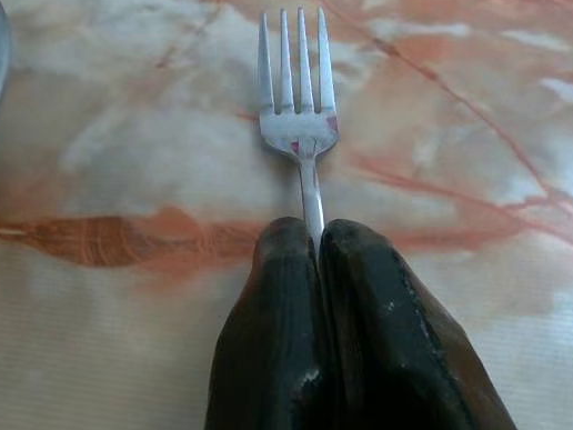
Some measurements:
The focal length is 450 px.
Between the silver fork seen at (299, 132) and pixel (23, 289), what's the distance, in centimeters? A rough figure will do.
8 centimeters
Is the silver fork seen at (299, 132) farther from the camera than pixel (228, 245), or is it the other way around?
the silver fork seen at (299, 132)
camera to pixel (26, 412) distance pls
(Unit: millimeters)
89 millimeters
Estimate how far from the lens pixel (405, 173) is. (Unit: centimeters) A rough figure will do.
13 centimeters
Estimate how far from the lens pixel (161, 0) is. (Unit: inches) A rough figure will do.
7 inches
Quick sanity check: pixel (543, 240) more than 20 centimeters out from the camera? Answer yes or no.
no
